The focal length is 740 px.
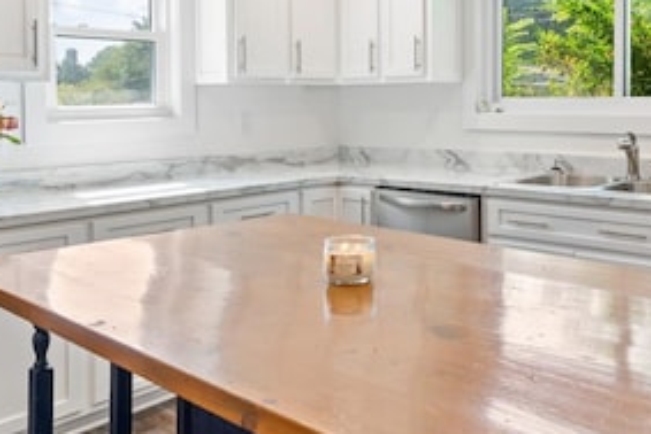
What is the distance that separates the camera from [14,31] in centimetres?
296

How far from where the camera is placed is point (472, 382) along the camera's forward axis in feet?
3.14

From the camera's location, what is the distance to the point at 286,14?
154 inches

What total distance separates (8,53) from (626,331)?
2.61 meters

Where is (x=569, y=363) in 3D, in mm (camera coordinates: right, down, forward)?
(339, 203, 1012)

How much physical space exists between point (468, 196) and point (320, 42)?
1.36 meters

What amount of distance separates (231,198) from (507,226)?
4.06ft

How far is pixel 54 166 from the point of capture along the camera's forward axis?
3.49 m

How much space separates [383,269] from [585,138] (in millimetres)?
2224

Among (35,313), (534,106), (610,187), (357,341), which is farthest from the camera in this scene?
(534,106)

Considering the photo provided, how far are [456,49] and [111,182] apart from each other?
6.15 ft

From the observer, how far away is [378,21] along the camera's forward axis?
3.93 meters

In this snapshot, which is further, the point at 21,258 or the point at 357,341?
the point at 21,258

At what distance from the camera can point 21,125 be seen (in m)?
3.37

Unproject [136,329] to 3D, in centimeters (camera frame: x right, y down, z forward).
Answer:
(-29, 17, 123)

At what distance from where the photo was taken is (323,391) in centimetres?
95

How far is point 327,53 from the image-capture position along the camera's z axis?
411 centimetres

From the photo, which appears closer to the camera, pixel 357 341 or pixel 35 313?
pixel 357 341

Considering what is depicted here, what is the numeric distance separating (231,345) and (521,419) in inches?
18.3

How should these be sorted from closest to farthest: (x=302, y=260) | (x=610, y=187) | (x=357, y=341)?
(x=357, y=341), (x=302, y=260), (x=610, y=187)

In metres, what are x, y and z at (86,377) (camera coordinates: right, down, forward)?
(-0.90, 0.60, 3.00)

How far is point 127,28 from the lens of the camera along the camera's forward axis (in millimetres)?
3796

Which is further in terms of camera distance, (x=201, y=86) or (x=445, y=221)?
(x=201, y=86)
